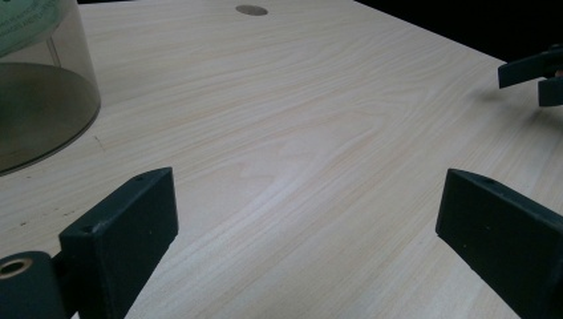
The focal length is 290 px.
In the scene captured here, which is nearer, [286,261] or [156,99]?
[286,261]

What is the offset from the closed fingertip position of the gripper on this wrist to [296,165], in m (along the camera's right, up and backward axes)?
(0.001, 0.003, -0.095)

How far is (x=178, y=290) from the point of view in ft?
0.445

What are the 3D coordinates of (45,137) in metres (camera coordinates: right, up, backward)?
(-0.145, 0.014, -0.175)

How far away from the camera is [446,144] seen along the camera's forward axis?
25.6cm

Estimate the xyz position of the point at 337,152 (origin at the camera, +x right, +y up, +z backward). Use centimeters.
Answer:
(4.4, 0.6, -22.6)

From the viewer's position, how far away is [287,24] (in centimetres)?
41.9

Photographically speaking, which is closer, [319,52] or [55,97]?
[55,97]

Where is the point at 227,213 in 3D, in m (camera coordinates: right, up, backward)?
(-0.032, -0.032, -0.171)

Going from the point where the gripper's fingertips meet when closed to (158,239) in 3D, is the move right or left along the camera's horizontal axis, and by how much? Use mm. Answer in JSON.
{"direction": "left", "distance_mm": 44}

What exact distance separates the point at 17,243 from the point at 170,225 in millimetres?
112

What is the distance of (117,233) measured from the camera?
0.207ft

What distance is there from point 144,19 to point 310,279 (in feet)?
1.215

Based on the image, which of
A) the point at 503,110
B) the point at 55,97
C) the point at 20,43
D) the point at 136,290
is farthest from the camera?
the point at 503,110

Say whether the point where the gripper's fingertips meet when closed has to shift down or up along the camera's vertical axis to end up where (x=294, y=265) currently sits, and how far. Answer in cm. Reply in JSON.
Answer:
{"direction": "down", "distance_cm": 4.9}

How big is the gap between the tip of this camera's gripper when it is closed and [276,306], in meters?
0.068

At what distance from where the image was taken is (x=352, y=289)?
0.148m

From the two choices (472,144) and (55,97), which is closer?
(55,97)

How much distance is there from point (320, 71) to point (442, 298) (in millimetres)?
248

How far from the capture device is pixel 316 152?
22.2cm

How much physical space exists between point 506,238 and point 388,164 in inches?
6.10

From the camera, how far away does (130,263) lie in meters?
0.067

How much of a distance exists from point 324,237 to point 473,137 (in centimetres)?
19.9

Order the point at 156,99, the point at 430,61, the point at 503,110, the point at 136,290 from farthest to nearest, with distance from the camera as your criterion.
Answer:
the point at 430,61 → the point at 503,110 → the point at 156,99 → the point at 136,290

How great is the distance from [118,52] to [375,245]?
0.296 m

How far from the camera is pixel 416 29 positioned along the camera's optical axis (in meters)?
0.492

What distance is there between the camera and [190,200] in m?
0.174
